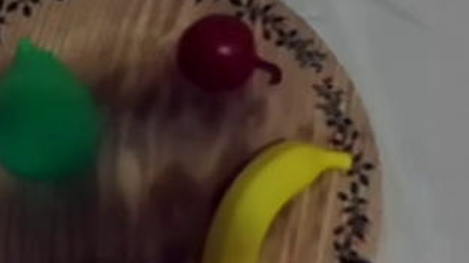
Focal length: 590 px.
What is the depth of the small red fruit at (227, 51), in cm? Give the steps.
Physical size ≈ 4.9 cm
Edge pixels: (177, 63), (255, 45)
Size in pixels = √((255 - 177)² + (63 - 45)²) = 80 px
Depth = focal length × physical size / size in pixels = 590 × 4.9 / 80 = 36.1 cm
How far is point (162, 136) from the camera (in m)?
0.358
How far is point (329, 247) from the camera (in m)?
0.357
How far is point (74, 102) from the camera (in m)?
0.301
